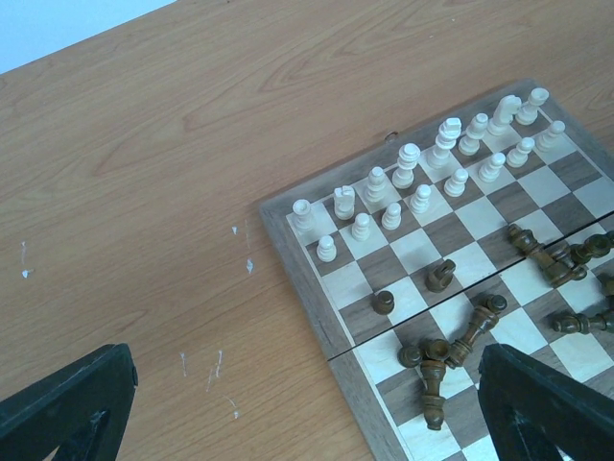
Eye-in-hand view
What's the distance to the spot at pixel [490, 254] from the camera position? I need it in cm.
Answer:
29.2 centimetres from the camera.
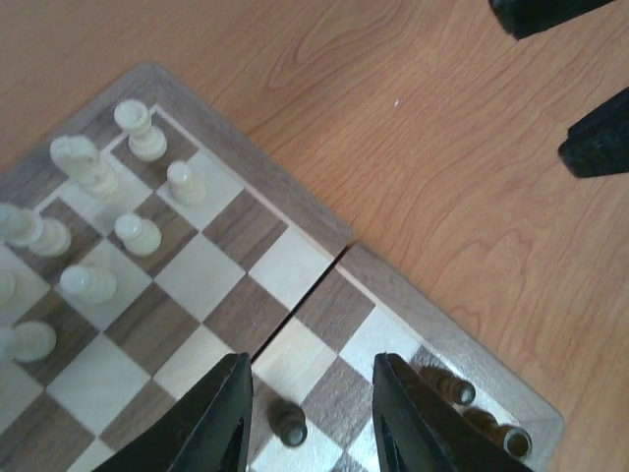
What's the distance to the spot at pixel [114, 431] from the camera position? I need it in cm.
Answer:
16.0 centimetres from the camera.
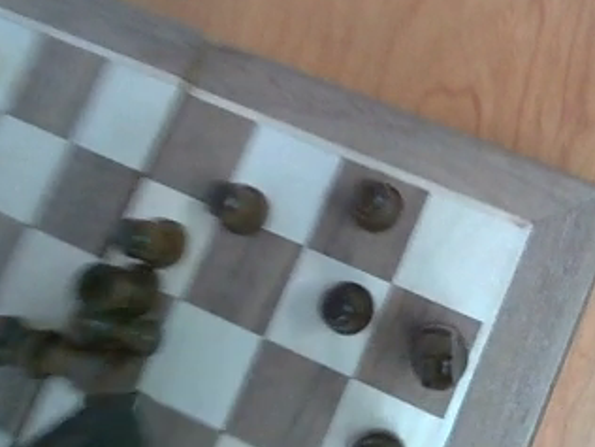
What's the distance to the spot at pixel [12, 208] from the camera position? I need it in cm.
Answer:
25.6 centimetres from the camera.
